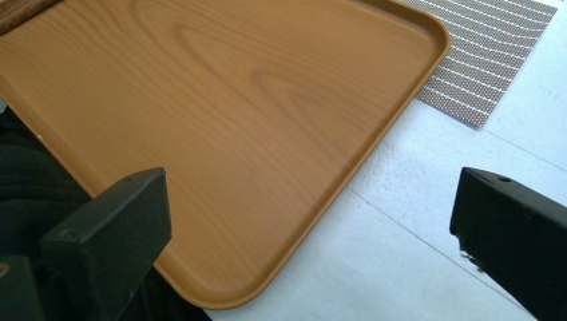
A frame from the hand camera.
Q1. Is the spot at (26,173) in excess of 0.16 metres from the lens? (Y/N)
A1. Y

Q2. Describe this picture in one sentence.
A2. Two dark gripper fingers are open above a brown wood-patterned tray, with a white surface and part of a striped mat beside it.

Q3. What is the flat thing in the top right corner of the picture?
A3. It is a woven-looking brown mat with white stripes.

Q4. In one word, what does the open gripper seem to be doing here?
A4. Reaching

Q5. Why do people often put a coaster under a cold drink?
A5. To protect the table from moisture

